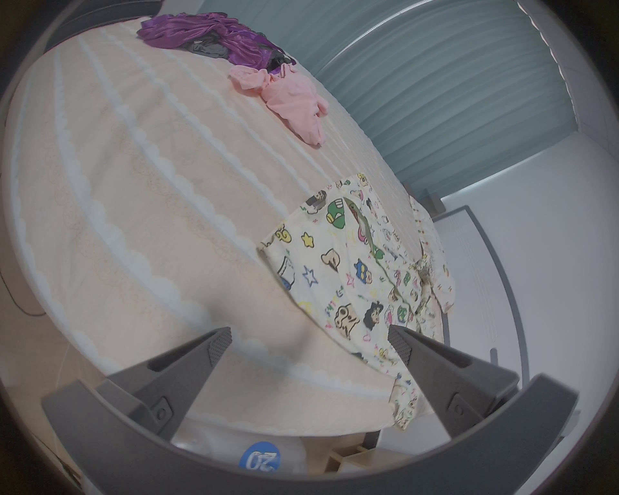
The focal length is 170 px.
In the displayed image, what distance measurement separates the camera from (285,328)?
0.153 meters

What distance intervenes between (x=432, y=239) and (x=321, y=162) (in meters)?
0.834

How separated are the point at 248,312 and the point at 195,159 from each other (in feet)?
0.542

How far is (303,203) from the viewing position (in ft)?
0.795

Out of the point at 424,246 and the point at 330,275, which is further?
the point at 424,246

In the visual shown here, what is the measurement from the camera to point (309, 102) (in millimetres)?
275

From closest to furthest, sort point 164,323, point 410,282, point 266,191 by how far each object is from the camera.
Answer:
point 164,323, point 266,191, point 410,282

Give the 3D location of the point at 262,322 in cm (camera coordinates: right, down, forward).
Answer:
(-4.1, 6.8, 14.0)

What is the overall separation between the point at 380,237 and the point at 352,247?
5.98 inches

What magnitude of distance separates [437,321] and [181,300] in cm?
101.4

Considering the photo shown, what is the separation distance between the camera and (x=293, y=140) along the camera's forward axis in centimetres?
29.2

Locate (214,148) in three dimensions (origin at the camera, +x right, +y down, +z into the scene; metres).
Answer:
(-0.112, -0.118, 0.165)

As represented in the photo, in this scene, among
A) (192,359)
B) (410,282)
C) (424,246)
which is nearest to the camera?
(192,359)

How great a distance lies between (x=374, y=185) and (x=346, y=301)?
1.592 ft

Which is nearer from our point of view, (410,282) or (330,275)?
(330,275)

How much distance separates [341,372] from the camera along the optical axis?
17.7 cm

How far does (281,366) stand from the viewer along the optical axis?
0.135m

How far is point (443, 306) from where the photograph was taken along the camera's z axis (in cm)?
77.4

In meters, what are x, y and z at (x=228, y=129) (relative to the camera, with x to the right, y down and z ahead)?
(-0.112, -0.166, 0.190)

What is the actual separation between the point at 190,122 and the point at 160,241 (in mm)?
162

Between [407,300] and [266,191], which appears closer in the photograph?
[266,191]

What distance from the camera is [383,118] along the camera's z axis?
111.3 centimetres

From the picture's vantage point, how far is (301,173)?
26.8cm
